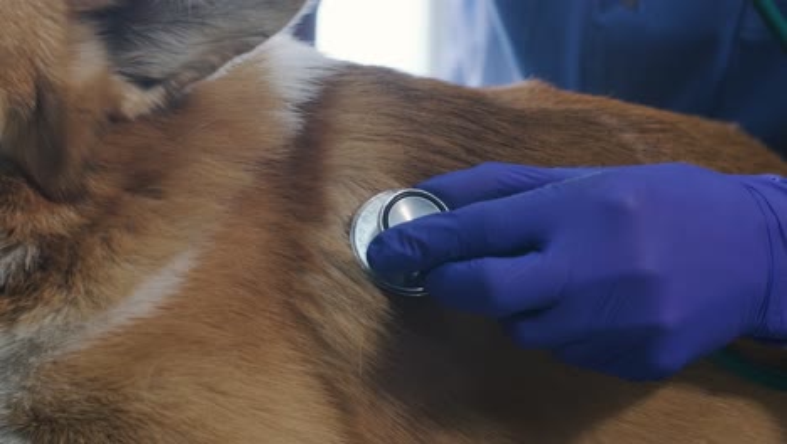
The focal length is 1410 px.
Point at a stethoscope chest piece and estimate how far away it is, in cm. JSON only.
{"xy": [385, 221], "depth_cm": 57.4}
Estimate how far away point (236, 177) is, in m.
0.584
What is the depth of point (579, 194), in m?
0.573
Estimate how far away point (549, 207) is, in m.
0.569
